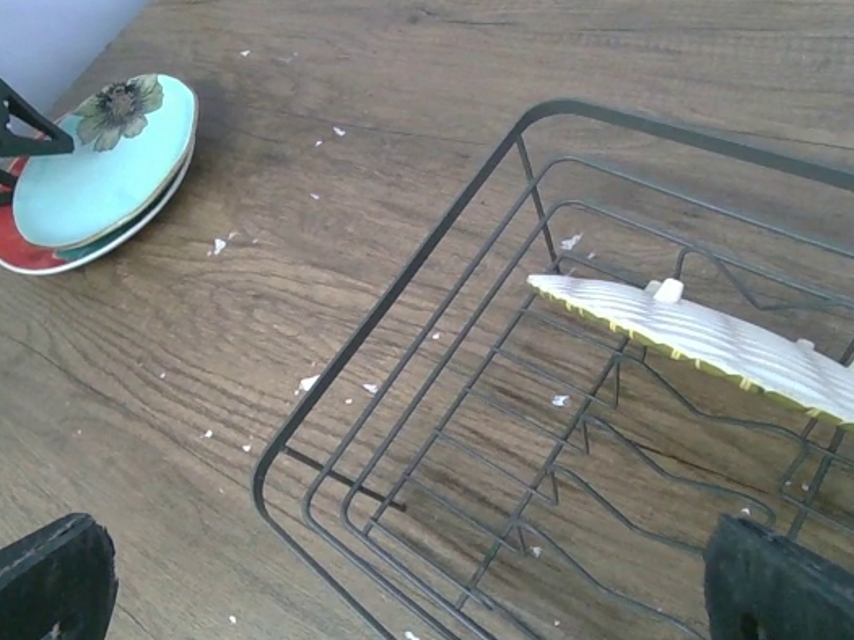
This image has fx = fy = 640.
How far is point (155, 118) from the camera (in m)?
0.573
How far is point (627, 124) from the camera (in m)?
0.308
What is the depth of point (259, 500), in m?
0.267
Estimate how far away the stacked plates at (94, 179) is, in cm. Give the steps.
Real size ≈ 22.2 cm
Opposite edges: (9, 269), (186, 85)
Size in the image = √((186 − 9)² + (269 − 85)²) = 255 px
Distance = focal length × real size ÷ size in the image = 640 × 22.2 ÷ 255 = 55.7 cm
